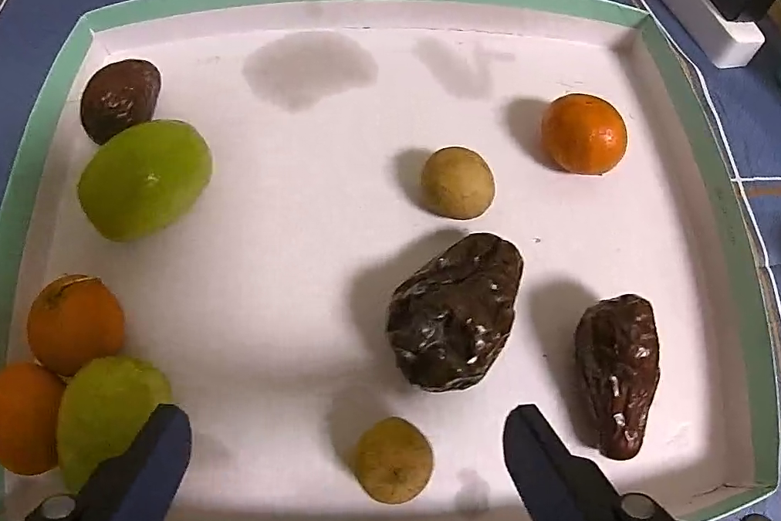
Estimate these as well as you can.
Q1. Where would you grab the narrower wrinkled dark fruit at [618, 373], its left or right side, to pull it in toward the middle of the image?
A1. left

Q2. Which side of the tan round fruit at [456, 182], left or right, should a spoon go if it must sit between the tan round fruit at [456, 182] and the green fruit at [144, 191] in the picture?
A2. left

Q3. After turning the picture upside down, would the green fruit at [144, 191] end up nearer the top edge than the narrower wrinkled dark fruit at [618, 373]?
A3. no

